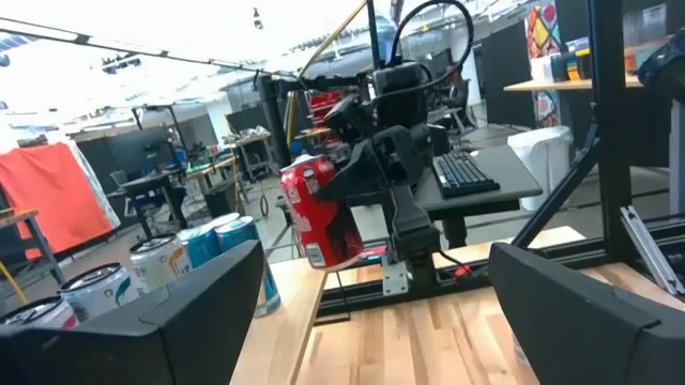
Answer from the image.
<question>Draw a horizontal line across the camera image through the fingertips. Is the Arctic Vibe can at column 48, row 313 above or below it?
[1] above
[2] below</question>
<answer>[2] below</answer>
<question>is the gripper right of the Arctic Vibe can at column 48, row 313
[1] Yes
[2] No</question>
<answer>[1] Yes</answer>
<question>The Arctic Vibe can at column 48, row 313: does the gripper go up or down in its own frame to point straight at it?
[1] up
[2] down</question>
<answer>[2] down</answer>
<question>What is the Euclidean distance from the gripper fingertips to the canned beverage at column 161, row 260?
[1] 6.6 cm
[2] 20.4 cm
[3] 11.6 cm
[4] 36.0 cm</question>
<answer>[4] 36.0 cm</answer>
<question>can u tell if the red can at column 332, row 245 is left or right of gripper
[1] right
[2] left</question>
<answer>[2] left</answer>
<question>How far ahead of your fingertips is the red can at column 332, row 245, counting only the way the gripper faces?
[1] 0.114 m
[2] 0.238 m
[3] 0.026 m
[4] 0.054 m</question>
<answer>[2] 0.238 m</answer>
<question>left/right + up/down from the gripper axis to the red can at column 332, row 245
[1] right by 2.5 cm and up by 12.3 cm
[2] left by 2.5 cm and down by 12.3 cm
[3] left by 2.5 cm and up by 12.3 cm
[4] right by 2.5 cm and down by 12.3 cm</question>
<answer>[2] left by 2.5 cm and down by 12.3 cm</answer>
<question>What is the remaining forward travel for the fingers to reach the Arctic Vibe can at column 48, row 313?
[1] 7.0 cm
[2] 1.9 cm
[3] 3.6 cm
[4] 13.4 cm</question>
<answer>[4] 13.4 cm</answer>
